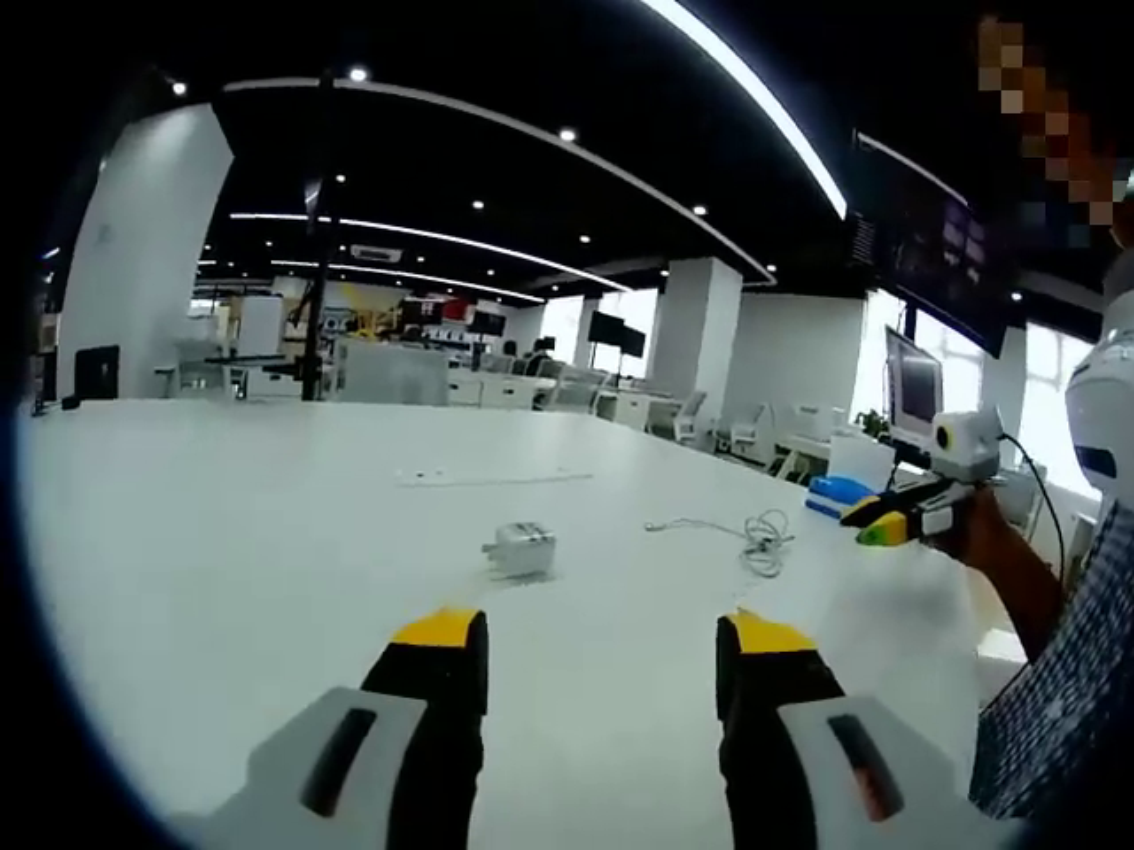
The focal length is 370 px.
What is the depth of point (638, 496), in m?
0.533
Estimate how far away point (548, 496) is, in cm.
47.8
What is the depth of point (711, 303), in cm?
424.1
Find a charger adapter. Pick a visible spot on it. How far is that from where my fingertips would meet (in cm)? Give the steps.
Where the fingertips would meet: pixel (583, 581), depth ≈ 12.4 cm
Charger adapter: pixel (521, 551), depth ≈ 27.2 cm
Ahead = object depth − fingertip depth = 27.2 − 12.4 = 14.8 cm
Right of the fingertips ≈ -5.0 cm
Down from the fingertips ≈ 3.6 cm
Total distance = √(ahead² + right² + down²) = √(14.8² + (-5.0)² + 3.6²) = 16.0 cm
